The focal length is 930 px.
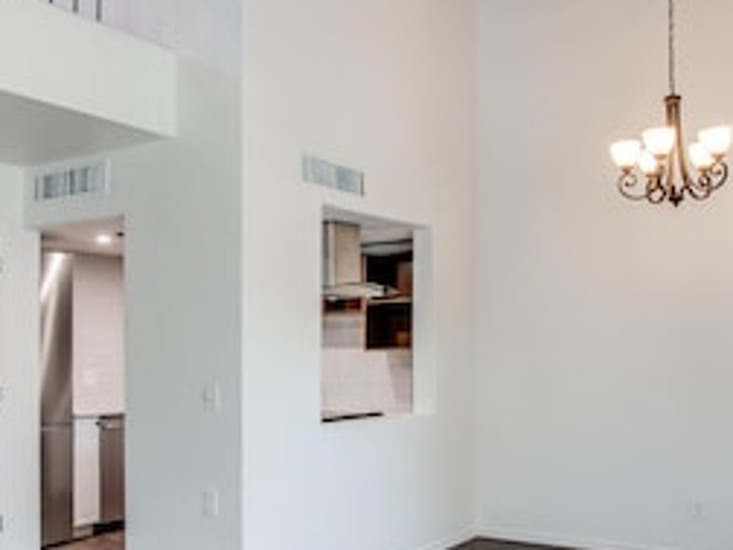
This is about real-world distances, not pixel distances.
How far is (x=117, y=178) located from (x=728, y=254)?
3.79m

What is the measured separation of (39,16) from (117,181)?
1134mm

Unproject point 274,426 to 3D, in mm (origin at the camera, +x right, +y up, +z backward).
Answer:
(-486, -793, -4762)

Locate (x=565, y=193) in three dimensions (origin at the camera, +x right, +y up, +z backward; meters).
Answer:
(1.36, 0.55, -6.62)

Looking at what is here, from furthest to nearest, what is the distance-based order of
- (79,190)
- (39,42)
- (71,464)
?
(71,464) → (79,190) → (39,42)

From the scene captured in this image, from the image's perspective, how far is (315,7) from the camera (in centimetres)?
527

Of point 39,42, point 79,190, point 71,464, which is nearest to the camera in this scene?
point 39,42

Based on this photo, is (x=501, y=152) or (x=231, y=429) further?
(x=501, y=152)

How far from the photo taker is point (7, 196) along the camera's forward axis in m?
5.46

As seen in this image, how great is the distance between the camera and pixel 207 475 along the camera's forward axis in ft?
15.2

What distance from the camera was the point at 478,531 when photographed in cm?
672

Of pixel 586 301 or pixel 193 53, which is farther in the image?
pixel 586 301

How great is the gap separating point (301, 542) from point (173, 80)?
8.35ft

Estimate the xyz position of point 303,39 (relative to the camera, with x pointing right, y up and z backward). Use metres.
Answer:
(-0.36, 1.27, -5.16)

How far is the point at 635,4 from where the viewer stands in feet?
21.1

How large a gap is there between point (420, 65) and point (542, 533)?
3.32 metres

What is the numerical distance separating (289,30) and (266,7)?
207 millimetres

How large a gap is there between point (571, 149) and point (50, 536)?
4.50 meters

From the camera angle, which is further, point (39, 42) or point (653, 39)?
point (653, 39)

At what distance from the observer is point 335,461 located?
5263 mm

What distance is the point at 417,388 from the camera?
247 inches

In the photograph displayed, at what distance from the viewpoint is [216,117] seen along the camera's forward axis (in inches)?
186

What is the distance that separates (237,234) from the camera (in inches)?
181
